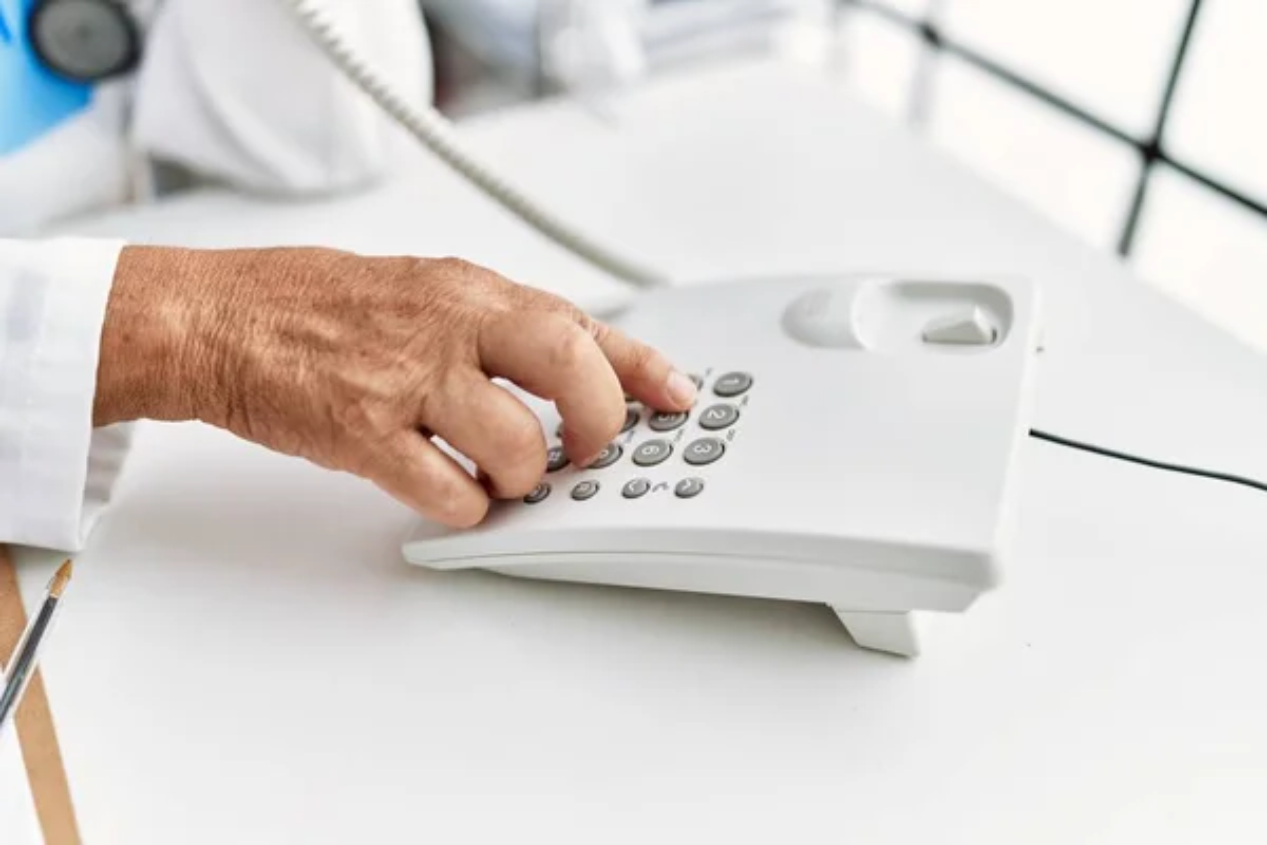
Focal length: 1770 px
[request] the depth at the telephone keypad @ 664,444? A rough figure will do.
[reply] 0.46 metres
